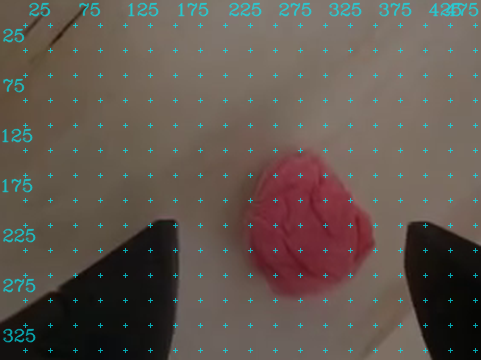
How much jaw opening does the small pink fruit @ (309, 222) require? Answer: 2.8 centimeters
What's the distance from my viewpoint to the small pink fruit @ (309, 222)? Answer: 12.3 centimeters
